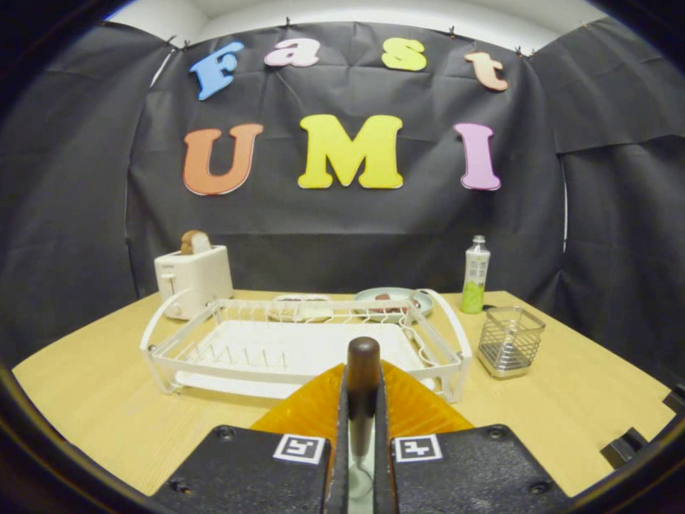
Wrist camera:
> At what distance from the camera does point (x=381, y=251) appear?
33.1 inches
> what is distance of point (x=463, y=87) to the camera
29.2 inches
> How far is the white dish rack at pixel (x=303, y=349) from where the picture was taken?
16.6 inches
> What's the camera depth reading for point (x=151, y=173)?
30.5 inches
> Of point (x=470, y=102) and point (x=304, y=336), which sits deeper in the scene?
Point (x=470, y=102)
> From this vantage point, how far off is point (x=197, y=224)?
32.3 inches
